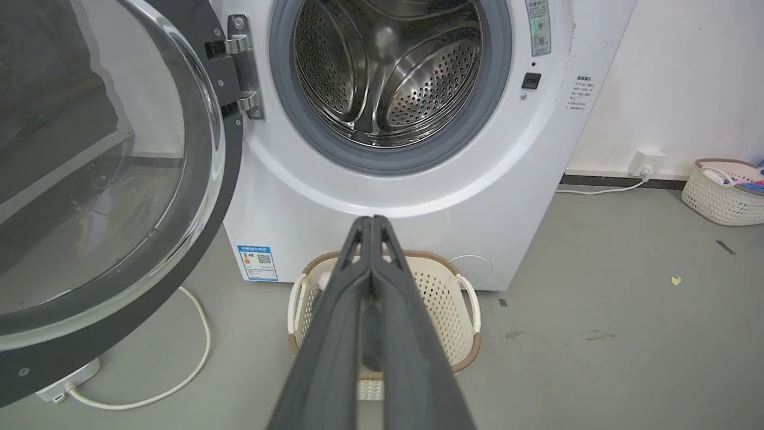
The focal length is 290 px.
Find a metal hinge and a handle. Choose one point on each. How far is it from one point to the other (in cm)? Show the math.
Metal hinge: pixel (240, 49), depth: about 38.5 cm
Handle: pixel (460, 278), depth: about 52.7 cm
Difference across the image: about 47.7 cm
Depth difference = 52.7 - 38.5 = 14.2 cm
Straight-line distance = sqrt(difference across the image^2 + depth difference^2) = sqrt(47.7^2 + 14.2^2) = 49.8 cm
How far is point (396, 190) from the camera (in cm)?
52.6
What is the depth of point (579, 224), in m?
0.919
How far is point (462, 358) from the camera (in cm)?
45.0
